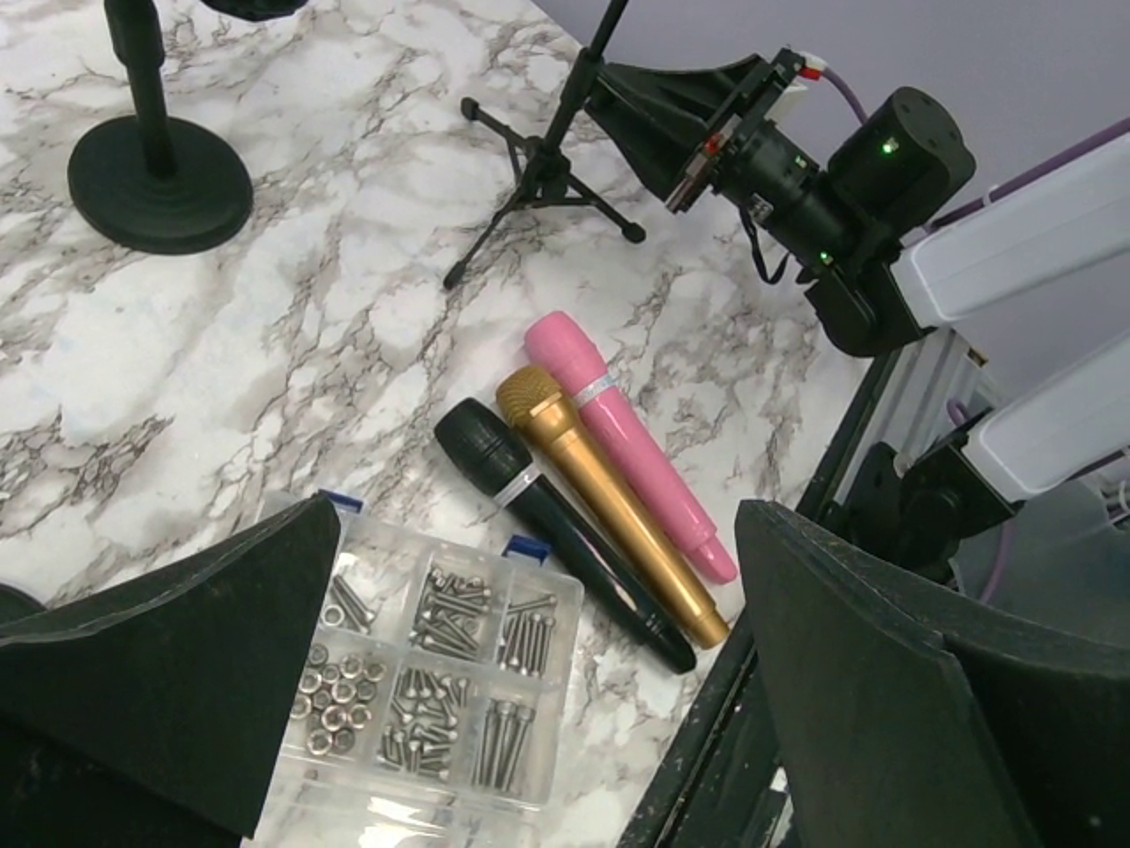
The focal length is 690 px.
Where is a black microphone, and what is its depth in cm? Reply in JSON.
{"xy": [484, 449], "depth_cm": 44.6}
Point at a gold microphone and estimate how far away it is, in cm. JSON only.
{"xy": [532, 398], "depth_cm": 47.2}
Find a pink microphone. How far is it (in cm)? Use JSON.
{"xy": [558, 345], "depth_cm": 50.2}
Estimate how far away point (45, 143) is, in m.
0.456
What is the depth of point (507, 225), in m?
0.579
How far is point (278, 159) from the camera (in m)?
0.521
